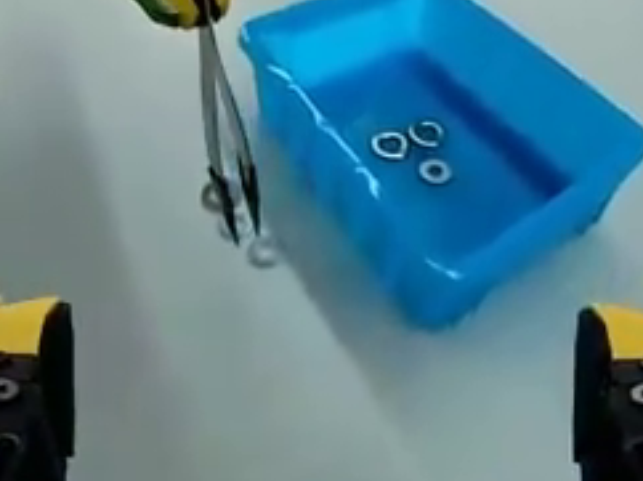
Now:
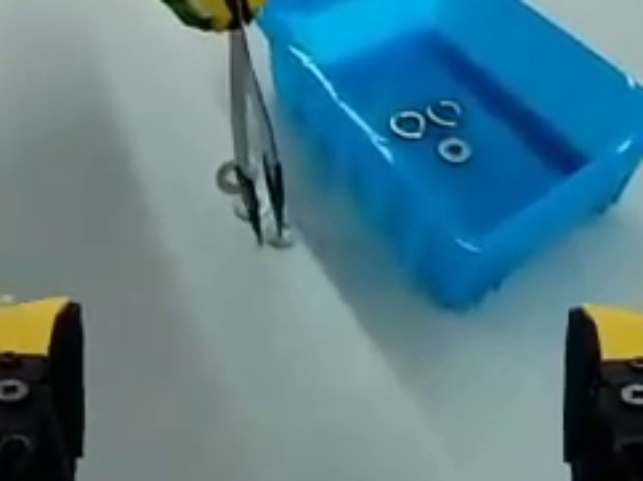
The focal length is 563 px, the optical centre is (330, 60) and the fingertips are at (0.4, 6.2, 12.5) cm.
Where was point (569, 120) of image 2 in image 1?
[552, 142]
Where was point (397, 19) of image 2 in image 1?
[382, 40]
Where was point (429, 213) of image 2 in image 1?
[409, 235]
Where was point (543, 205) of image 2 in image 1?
[523, 227]
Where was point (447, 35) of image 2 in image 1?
[432, 56]
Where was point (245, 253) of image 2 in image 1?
[228, 273]
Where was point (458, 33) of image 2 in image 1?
[443, 53]
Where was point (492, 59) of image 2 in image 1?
[476, 80]
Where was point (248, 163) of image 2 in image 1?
[222, 172]
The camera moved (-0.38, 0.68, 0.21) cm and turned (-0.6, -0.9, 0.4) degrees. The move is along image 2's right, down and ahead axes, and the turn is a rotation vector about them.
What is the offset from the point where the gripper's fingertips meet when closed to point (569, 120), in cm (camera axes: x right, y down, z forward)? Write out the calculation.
In image 1: (552, 142)
Lens distortion: significant, but it mostly cancels in the depth
Corrected for the turn = (552, 142) rotated by (0.6, 0.9, -0.4) degrees = (563, 135)
Disparity in y = 135 - 120 = 15 px
Pixels from centre = 135 - 60 = 75 px
Depth = (focal length × move down - pixels from centre × move ahead) / disparity = (563 × 0.68 - 75 × 0.21) / 15 = (382.84 - 15.75) / 15 = 367.09 / 15 = 24.5 cm
Right of the camera ≈ 11.2 cm
Down from the camera ≈ 2.8 cm
From the fingertips = (right, down, depth) - fingertips = (11.2, 2.8, 24.5) - (0.4, 6.2, 12.5) = (10.8, -3.4, 12.0) cm
Between the fingers? no
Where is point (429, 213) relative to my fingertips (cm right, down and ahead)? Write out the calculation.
In image 1: (409, 235)
Lens distortion: too large to triangulate
Depth by eye ≈ 18.0 cm
Right of the camera ≈ 3.3 cm
Down from the camera ≈ 5.1 cm
From the fingertips = (right, down, depth) - fingertips = (3.3, 5.1, 18.0) - (0.4, 6.2, 12.5) = (2.9, -1.1, 5.5) cm
Between the fingers? no
